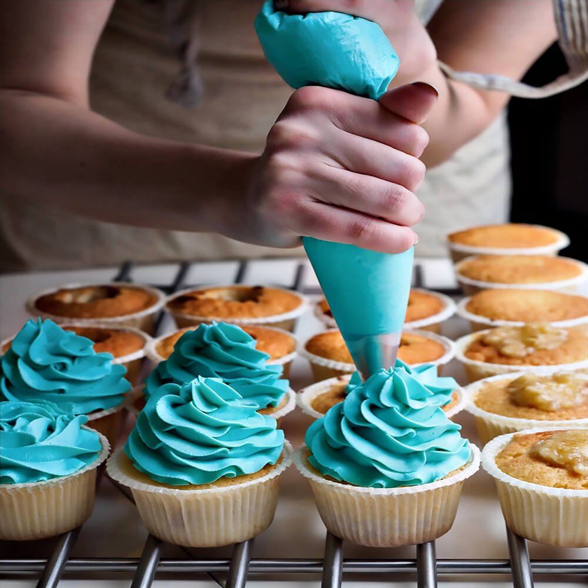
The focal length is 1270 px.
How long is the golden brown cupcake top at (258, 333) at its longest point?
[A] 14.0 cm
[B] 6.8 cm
[B] 6.8 cm
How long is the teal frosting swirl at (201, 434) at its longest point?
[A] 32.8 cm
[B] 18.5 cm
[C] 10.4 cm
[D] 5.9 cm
[D] 5.9 cm
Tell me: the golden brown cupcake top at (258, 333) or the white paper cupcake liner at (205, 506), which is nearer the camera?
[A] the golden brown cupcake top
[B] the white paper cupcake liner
[B] the white paper cupcake liner
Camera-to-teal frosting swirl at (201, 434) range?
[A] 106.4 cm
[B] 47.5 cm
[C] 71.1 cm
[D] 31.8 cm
[B] 47.5 cm
